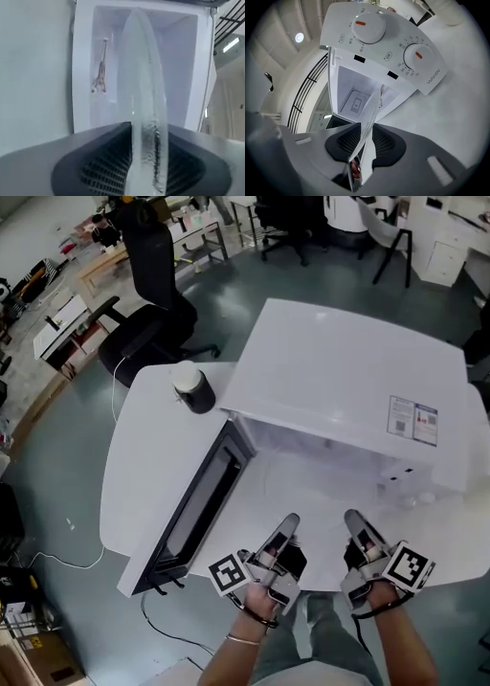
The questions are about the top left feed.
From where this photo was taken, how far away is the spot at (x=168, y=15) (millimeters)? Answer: 198
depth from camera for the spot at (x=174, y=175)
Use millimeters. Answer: 84
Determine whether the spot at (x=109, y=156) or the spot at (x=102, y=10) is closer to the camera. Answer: spot at (x=109, y=156)
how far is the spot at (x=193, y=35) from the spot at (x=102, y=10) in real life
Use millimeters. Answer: 165
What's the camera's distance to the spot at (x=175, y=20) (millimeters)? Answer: 215
